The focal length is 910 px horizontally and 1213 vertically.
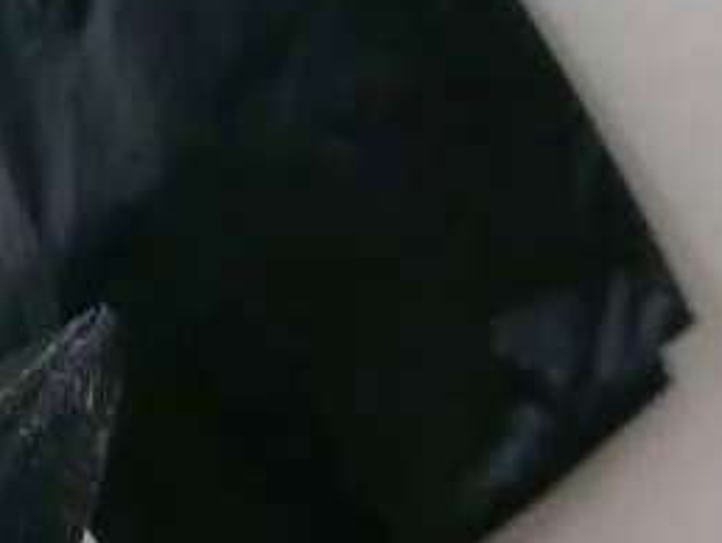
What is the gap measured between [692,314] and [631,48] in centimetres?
8.9

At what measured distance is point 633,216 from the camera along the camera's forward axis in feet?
1.241

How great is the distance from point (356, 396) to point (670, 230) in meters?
0.155

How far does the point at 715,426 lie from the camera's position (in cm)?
42.4

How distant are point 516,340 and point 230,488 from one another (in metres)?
0.163

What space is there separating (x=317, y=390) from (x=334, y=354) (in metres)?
0.018

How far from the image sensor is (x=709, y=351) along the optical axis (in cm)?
41.4

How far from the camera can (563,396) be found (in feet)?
1.341

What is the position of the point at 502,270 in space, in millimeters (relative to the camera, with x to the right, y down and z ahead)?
(62, 0, 398)

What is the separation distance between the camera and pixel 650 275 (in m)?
0.384

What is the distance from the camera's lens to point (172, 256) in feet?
1.431

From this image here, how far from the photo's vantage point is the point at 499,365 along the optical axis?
0.412 meters

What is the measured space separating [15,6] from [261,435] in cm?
18.8

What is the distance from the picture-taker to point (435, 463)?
0.436 m

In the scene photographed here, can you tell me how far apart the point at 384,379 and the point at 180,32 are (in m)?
0.149

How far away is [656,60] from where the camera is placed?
383mm

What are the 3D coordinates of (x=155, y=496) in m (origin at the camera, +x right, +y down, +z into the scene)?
(-0.109, 0.090, 0.483)

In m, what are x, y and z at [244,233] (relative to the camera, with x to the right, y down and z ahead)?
(-0.053, -0.013, 0.424)
